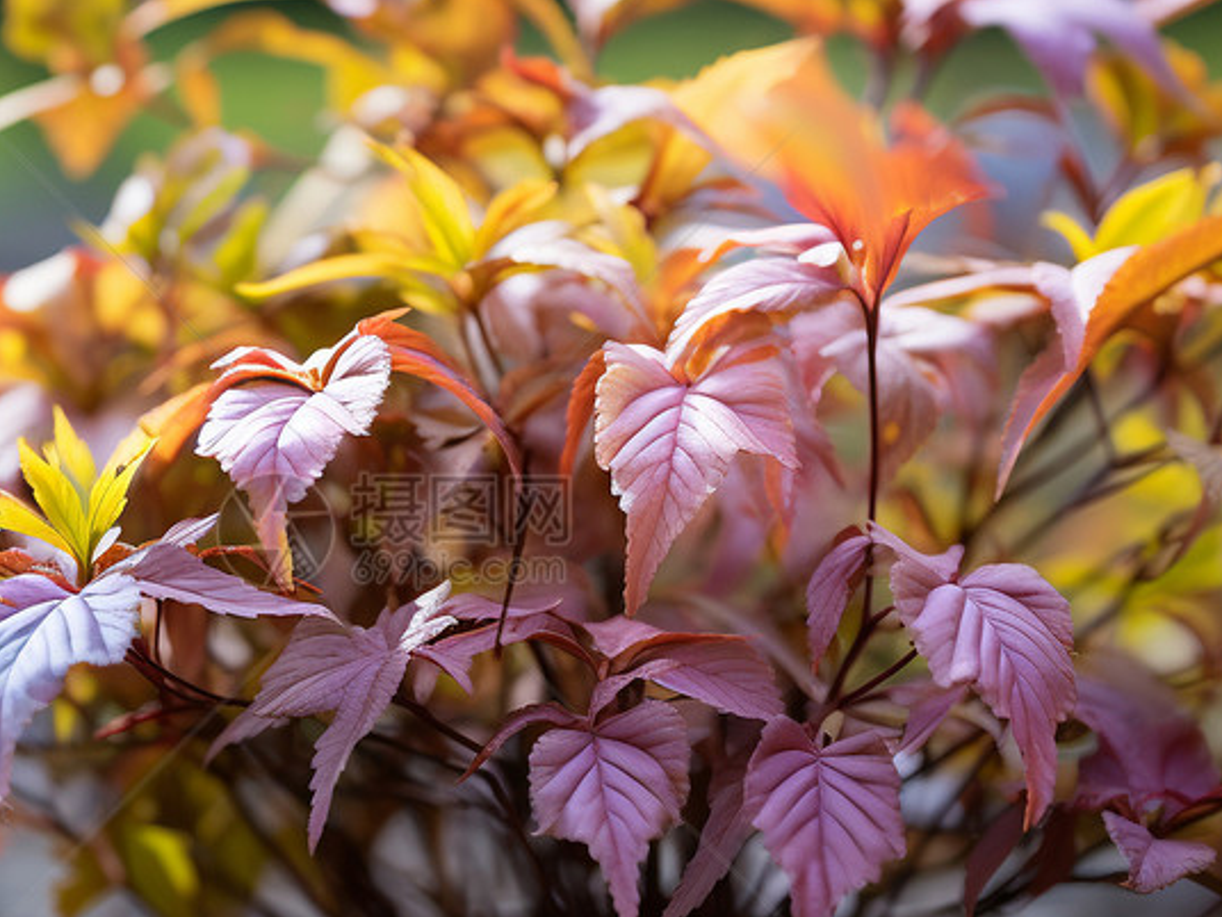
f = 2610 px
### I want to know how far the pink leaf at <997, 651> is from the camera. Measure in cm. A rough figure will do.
Roughly 55 cm from the viewpoint.

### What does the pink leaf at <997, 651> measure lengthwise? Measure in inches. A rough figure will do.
Approximately 2 in.

